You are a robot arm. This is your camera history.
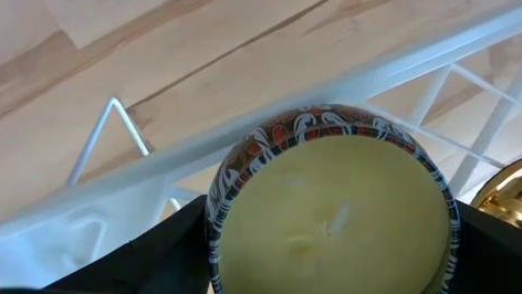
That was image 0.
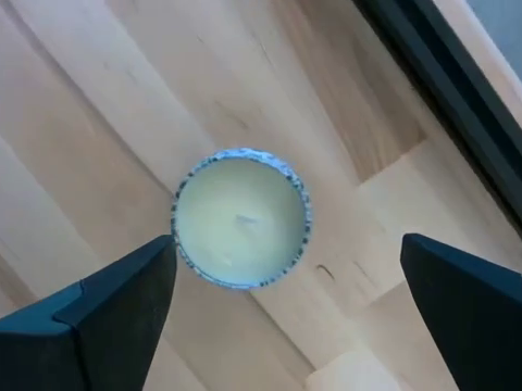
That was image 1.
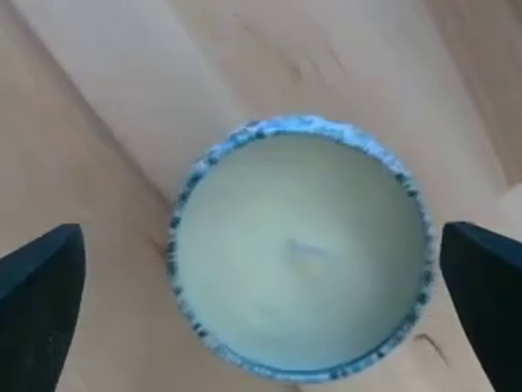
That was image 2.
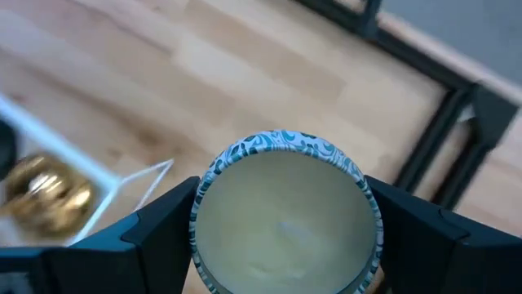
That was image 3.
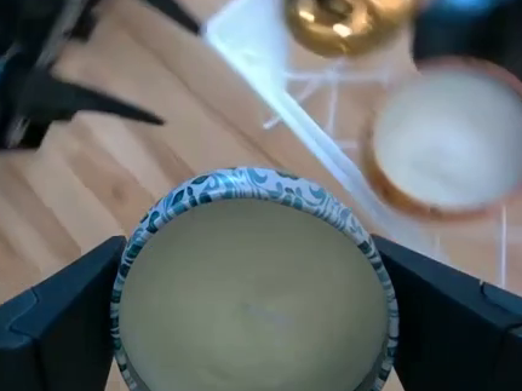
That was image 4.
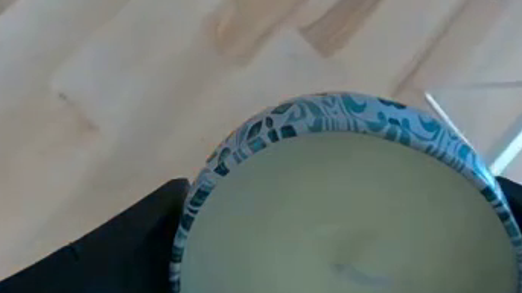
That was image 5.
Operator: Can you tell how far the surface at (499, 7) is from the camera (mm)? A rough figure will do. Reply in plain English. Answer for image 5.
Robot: Roughly 399 millimeters.
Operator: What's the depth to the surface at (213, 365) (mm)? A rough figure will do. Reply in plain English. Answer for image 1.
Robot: Its depth is about 195 millimeters.
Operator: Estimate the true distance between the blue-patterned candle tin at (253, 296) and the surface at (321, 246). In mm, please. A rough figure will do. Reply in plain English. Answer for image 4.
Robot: 18 millimeters or so.
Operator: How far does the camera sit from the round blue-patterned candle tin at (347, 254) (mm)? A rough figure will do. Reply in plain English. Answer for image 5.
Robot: Its depth is about 83 millimeters.
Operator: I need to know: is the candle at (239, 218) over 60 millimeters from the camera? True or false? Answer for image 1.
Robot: True
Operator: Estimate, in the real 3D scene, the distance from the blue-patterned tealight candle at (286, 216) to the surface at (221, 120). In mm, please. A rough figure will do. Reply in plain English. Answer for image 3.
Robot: Straight line: 268 millimeters.
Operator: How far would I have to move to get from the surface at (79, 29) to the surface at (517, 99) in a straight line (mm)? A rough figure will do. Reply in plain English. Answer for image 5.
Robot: Somewhere around 345 millimeters.
